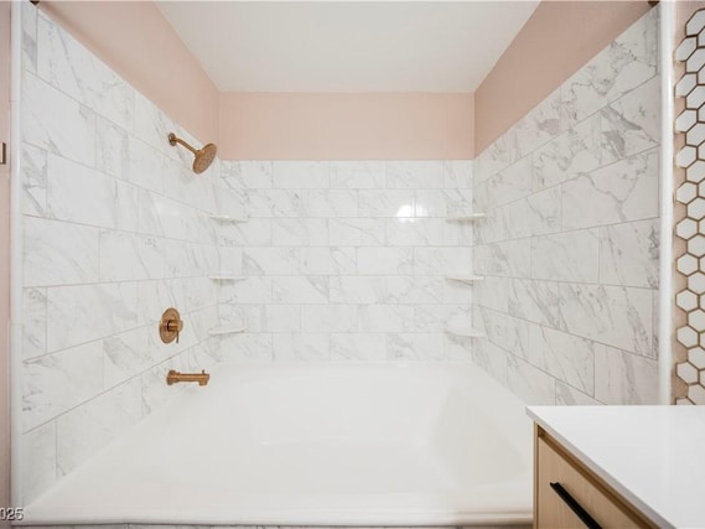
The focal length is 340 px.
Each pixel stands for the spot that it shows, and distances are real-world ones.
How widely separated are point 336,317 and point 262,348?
0.52m

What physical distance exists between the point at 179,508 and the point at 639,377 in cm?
128

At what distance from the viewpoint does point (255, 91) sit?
2205 millimetres

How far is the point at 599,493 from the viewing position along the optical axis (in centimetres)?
54

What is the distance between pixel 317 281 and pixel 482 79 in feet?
5.27

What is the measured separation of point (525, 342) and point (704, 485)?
3.68ft

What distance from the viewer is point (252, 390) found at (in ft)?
6.34

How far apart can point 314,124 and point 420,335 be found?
1.52m

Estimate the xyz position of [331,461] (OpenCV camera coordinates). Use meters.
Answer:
(-0.11, 1.01, 1.75)

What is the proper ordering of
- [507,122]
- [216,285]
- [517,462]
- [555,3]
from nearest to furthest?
1. [517,462]
2. [555,3]
3. [507,122]
4. [216,285]

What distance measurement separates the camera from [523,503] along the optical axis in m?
0.87

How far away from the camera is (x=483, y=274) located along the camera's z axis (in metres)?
2.06

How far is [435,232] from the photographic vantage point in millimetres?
2205

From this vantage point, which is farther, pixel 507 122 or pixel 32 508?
pixel 507 122

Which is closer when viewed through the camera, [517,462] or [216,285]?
[517,462]

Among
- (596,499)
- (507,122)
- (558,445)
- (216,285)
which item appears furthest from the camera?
(216,285)

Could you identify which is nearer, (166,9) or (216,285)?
(166,9)

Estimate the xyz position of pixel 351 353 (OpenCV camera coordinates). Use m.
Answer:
(-0.01, 0.57, 2.19)

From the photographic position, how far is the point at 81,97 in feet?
3.47

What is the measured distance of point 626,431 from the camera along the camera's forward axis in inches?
25.0

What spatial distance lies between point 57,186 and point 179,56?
3.59 feet

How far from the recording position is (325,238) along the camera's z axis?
7.21 feet

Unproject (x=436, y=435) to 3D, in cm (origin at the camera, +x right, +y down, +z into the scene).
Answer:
(45, 91, 182)
